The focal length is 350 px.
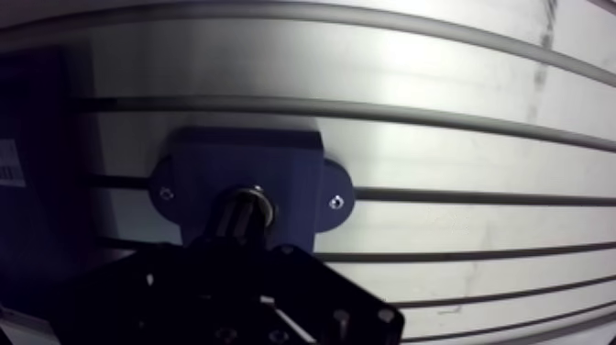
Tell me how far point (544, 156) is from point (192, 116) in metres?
0.23

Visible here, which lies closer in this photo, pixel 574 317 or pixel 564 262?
pixel 564 262

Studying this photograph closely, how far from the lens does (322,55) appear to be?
16.6 cm

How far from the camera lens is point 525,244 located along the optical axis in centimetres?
23.5

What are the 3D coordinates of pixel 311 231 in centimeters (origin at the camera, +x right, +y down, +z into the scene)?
(0.4, 2.6, 18.7)

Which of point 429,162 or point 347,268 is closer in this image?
point 429,162

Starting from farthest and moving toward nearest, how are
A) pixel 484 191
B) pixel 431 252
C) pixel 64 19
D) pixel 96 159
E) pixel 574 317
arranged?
1. pixel 574 317
2. pixel 431 252
3. pixel 484 191
4. pixel 96 159
5. pixel 64 19

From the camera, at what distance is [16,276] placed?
0.23 m

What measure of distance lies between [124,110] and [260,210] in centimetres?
9.6

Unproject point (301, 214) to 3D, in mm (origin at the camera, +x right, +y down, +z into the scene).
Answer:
(-2, 17, 182)

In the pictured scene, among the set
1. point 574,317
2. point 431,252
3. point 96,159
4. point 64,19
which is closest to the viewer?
point 64,19

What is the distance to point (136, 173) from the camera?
7.61 inches

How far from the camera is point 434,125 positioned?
18.9 centimetres

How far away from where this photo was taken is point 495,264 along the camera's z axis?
0.798ft

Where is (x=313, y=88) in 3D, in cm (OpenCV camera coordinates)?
(0.5, -4.7, 17.4)

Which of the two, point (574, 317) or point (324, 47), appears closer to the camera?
point (324, 47)

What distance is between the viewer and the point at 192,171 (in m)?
0.17

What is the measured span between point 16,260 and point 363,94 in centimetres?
30.0

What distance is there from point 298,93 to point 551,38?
6.21 inches

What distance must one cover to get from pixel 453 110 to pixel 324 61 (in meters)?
0.08

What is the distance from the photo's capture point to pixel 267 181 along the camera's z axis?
6.82 inches

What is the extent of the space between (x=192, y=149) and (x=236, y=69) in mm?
45

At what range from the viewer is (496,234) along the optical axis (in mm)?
227
